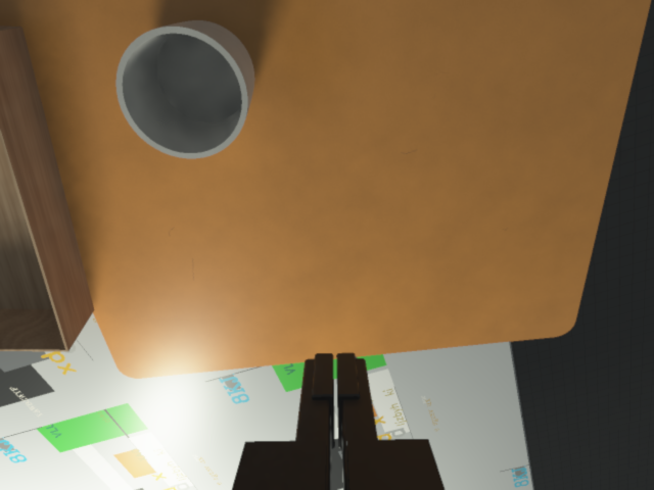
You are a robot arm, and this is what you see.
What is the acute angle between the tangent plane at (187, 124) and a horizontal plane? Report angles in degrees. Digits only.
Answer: 88
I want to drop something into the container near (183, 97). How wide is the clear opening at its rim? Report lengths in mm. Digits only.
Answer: 59
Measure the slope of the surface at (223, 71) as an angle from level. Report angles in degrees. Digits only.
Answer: 0
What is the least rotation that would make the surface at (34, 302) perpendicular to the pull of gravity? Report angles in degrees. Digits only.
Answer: 0
